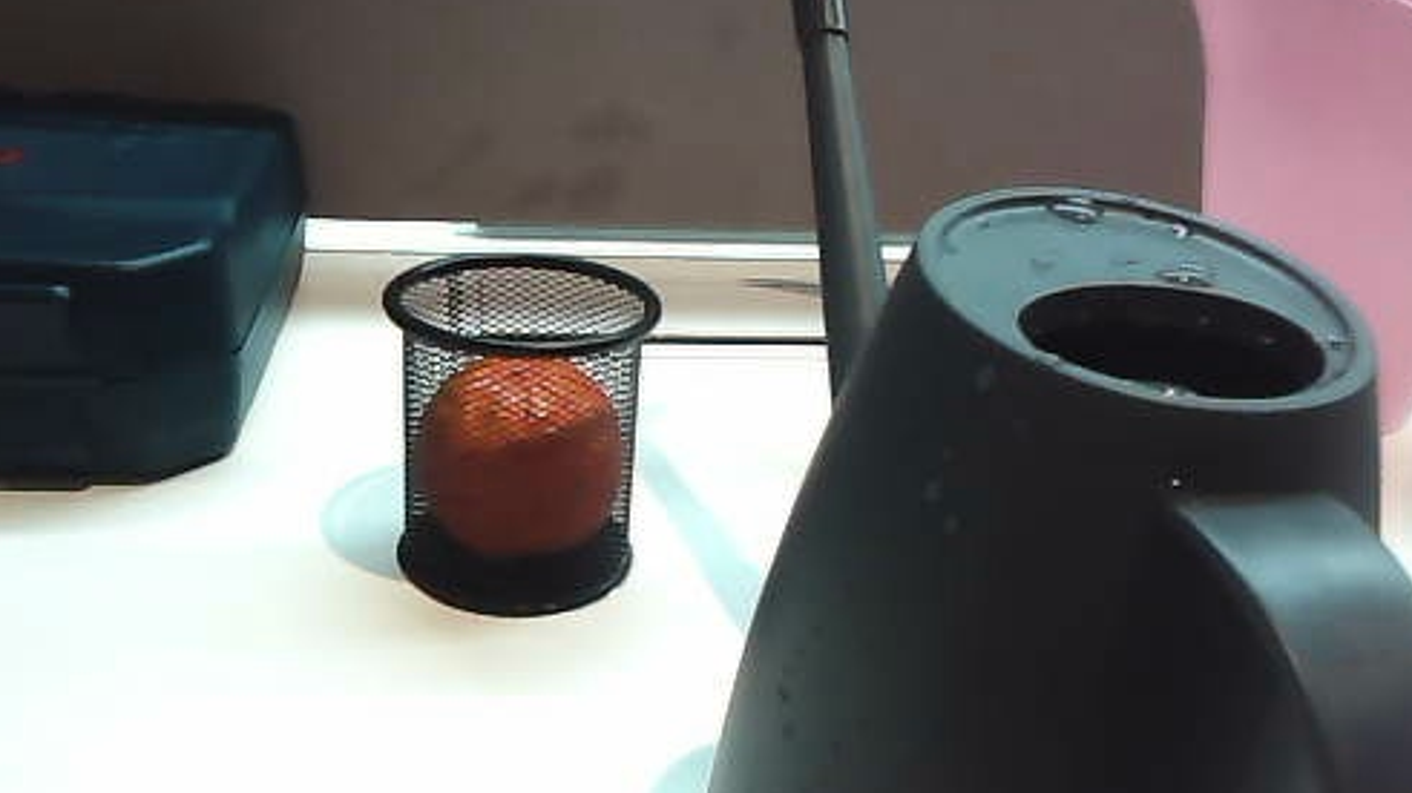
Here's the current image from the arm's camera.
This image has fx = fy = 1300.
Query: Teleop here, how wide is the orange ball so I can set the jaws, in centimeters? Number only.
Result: 6.7
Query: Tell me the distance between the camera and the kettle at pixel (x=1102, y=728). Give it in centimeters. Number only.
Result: 21.4
